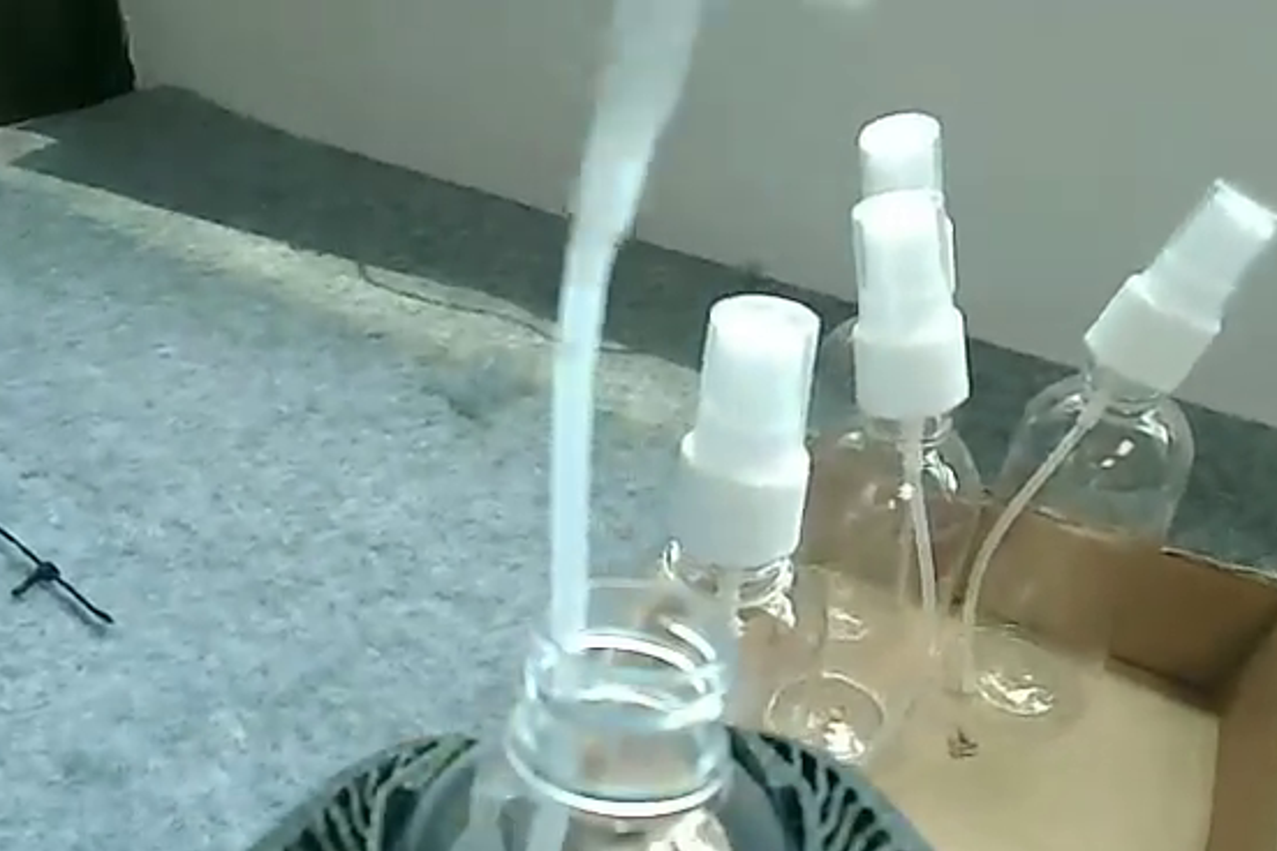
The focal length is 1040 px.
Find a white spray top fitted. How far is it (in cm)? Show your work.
Location: (743, 454)
Endpoints: (728, 564), (769, 297)
Size in pixels = √((769 - 728)² + (564 - 297)²) = 270 px
Actual size ≈ 4.5 cm
Distance from the camera = focal length × actual size / size in pixels = 1040 × 4.5 / 270 = 17.3 cm
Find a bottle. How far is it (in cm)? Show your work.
Location: (1097, 463)
Endpoints: (999, 711), (1204, 200)
Size in pixels = √((1204 - 999)² + (711 - 200)²) = 551 px
Actual size ≈ 14.2 cm
Distance from the camera = focal length × actual size / size in pixels = 1040 × 14.2 / 551 = 26.8 cm
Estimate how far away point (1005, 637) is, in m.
0.296
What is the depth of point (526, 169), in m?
0.552
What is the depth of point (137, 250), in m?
0.503
